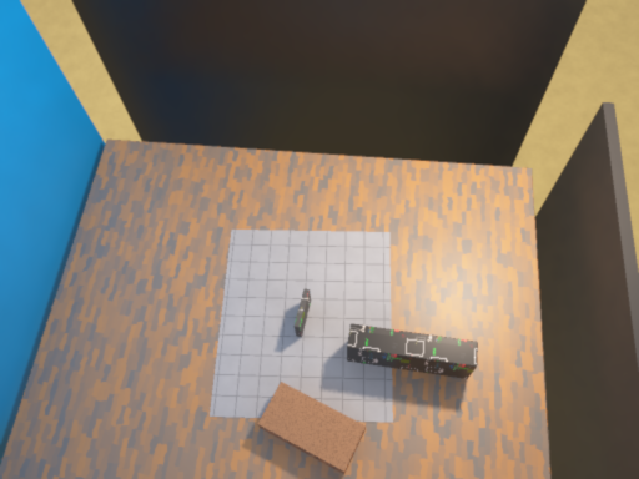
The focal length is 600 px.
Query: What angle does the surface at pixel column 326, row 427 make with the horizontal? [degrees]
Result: 0 degrees
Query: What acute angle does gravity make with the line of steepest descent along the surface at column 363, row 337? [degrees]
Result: 90 degrees
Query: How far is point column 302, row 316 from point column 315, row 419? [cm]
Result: 18.0 cm
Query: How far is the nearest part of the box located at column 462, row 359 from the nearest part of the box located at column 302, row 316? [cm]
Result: 8.8 cm
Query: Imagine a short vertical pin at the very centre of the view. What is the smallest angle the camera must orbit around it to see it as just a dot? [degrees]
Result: 27 degrees
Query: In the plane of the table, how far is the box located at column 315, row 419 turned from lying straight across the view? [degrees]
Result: 28 degrees
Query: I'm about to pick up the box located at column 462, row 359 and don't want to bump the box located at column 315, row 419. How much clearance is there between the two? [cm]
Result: 9.4 cm
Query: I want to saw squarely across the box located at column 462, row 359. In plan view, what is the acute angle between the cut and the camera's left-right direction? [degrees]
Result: 77 degrees
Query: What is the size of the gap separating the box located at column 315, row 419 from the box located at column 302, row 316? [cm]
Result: 9.6 cm
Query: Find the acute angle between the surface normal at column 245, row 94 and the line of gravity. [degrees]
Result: 90 degrees
